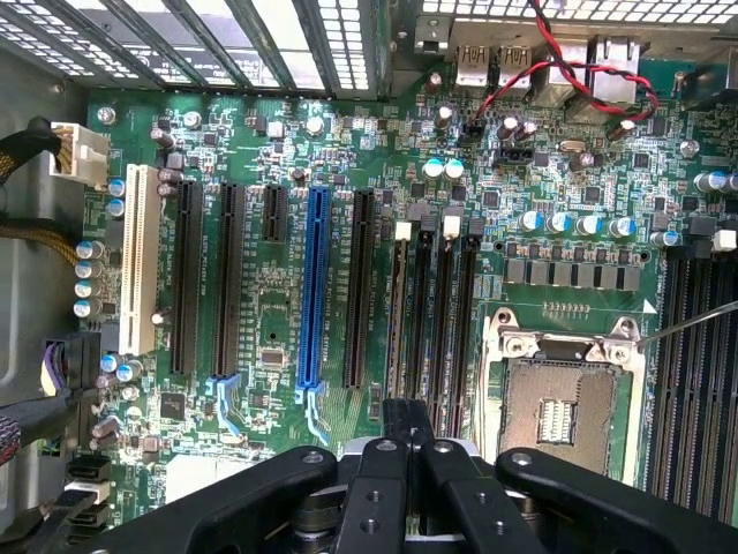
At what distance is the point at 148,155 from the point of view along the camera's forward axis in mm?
214

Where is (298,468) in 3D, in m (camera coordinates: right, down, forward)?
(-0.015, 0.040, 0.098)

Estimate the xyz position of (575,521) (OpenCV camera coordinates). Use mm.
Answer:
(42, 49, 92)

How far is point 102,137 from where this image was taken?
0.209 metres

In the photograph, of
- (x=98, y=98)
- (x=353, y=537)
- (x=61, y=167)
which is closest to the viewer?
(x=353, y=537)

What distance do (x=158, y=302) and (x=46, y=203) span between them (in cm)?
6.6

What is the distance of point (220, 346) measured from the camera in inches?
8.27

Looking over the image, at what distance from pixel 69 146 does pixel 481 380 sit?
0.681 feet

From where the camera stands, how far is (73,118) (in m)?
0.213

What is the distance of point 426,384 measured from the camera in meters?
0.211

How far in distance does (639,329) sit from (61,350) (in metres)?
0.258

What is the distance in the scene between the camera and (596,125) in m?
0.206

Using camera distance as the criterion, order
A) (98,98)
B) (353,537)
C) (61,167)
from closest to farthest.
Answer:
1. (353,537)
2. (61,167)
3. (98,98)

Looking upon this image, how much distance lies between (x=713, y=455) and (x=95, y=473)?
0.951ft

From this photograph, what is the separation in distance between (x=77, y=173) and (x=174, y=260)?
54 millimetres

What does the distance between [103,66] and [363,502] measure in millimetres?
204

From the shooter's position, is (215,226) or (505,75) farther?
(215,226)

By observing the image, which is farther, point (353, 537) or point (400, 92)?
point (400, 92)

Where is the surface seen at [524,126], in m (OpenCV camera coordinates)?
(0.068, -0.068, 0.196)

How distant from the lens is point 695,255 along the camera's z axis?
18.8 cm

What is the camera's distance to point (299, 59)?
0.579 ft

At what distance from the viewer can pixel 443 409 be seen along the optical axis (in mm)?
211

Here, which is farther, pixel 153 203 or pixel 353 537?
pixel 153 203
